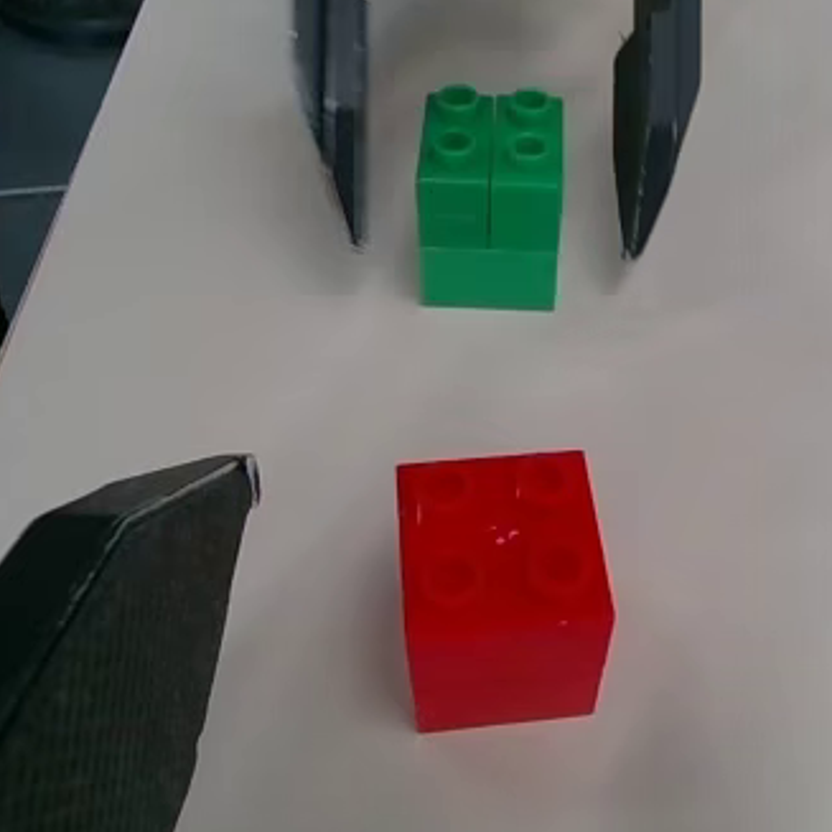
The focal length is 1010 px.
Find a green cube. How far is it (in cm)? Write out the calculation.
Pixel: (459, 131)
Edge pixels: (455, 85), (455, 245)
Size in the image = 245 − 85 = 160 px
True size ≈ 3.5 cm
Distance from the camera = focal length × true size / size in the image = 1010 × 3.5 / 160 = 22.1 cm
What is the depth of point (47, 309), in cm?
22.1
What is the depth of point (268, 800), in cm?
15.8
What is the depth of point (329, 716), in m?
0.167
